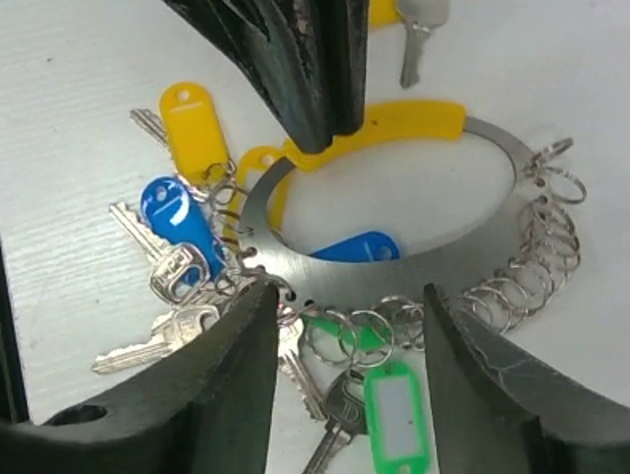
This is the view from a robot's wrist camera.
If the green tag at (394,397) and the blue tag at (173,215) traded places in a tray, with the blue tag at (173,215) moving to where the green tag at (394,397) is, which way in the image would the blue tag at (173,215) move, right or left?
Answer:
right
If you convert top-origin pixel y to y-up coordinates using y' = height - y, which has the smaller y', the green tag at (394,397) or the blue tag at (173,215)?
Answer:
the green tag
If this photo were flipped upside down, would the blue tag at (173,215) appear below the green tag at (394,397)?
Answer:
yes
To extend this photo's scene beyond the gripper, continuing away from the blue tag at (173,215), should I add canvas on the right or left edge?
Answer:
right
